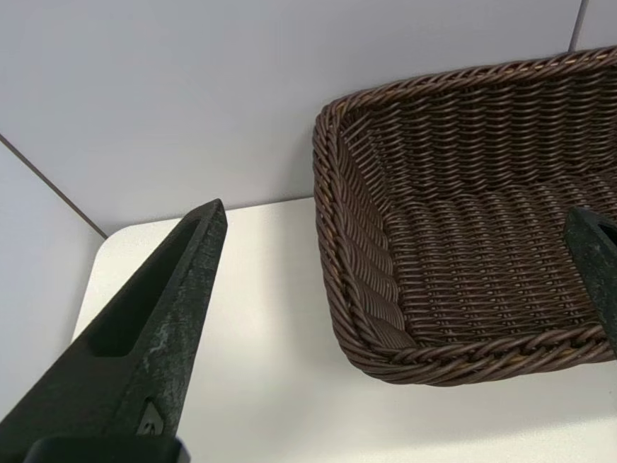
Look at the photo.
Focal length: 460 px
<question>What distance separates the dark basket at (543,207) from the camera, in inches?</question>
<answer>It's about 13.2 in away.</answer>
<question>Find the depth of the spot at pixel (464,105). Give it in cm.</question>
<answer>Approximately 30.7 cm.</answer>
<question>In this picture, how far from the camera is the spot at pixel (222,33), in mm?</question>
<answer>Estimated at 286 mm.</answer>
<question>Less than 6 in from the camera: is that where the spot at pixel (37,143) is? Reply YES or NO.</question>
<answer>NO</answer>
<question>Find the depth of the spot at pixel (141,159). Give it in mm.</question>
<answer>It's 373 mm away.</answer>
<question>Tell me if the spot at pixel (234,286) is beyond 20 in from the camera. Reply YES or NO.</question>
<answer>NO</answer>
